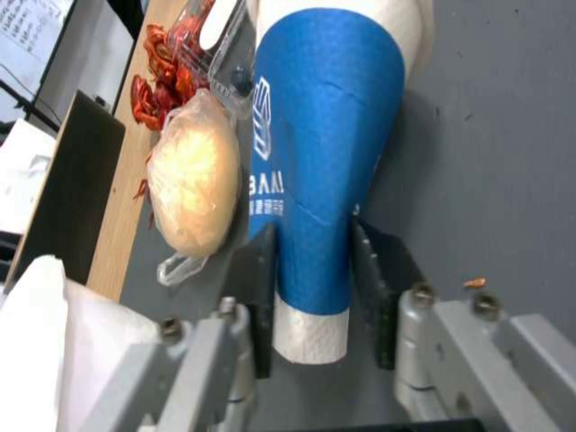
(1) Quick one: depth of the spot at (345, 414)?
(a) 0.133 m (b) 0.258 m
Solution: a
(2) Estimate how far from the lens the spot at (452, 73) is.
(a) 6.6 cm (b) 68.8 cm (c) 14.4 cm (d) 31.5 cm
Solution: c
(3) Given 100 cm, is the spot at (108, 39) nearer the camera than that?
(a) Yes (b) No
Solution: b
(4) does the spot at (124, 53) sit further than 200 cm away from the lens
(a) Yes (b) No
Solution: a
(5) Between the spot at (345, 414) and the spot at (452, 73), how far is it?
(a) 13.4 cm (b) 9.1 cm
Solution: a
